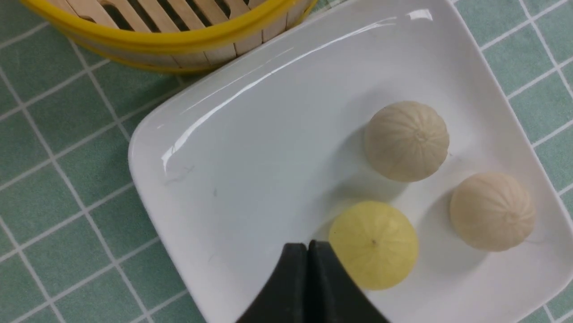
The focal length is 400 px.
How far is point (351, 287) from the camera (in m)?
0.09
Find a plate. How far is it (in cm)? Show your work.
Position in the image: (249, 166)
Opposite edges: (189, 290), (514, 115)
Size in pixels = √((514 − 189)² + (290 − 115)²) = 369 px
Physical size ≈ 25.9 cm
Depth = focal length × physical size ÷ size in pixels = 400 × 25.9 ÷ 369 = 28.1 cm
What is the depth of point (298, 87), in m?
0.27
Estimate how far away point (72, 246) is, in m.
0.27
